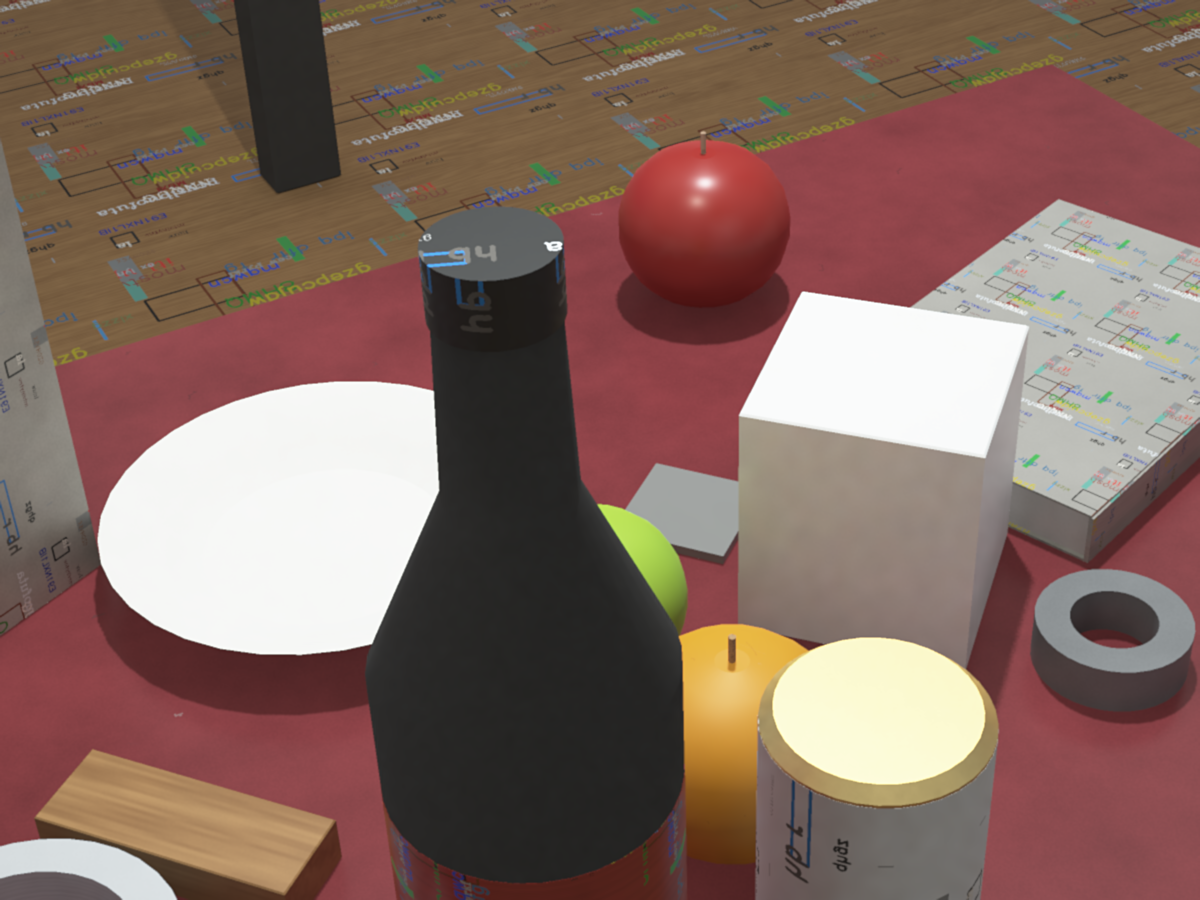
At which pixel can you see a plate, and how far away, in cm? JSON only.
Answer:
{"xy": [277, 517], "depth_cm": 82.6}

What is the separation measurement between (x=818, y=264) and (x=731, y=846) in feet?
1.341

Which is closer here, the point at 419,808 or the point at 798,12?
the point at 419,808

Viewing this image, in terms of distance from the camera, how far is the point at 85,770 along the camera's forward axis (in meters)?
0.692

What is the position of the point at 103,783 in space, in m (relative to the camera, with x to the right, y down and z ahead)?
(-0.170, 0.114, 0.686)

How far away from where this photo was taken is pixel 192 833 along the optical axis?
0.666 metres

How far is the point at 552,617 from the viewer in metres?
0.443

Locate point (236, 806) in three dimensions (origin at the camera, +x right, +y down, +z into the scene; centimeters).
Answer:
(-12.2, 12.0, 67.5)

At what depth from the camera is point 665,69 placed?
2889 mm

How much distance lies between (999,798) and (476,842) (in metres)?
0.281

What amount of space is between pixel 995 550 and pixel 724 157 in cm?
24.4

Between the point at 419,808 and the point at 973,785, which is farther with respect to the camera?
the point at 973,785

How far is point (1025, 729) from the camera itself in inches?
28.23

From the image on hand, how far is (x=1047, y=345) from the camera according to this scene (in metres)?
0.874

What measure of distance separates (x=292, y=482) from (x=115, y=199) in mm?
1893

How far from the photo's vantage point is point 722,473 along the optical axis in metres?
0.846

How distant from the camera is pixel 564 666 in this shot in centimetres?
44.6

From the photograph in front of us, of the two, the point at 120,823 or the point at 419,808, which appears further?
the point at 120,823

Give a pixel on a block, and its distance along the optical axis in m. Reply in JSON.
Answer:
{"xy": [194, 831], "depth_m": 0.667}
